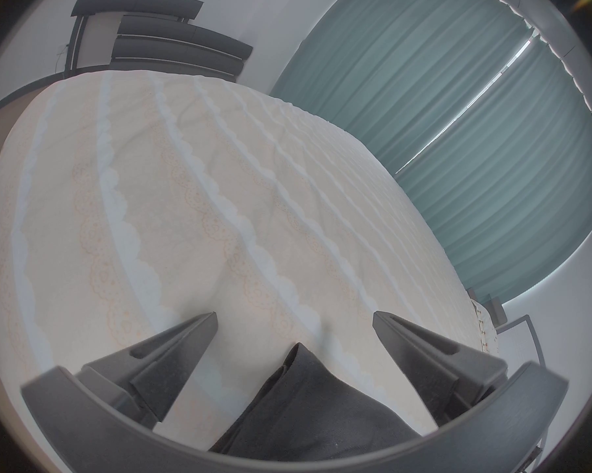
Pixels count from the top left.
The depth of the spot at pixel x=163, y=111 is 143 millimetres.
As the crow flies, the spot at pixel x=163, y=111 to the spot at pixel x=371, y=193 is 448 millimetres.
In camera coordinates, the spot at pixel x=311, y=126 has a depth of 450 millimetres.
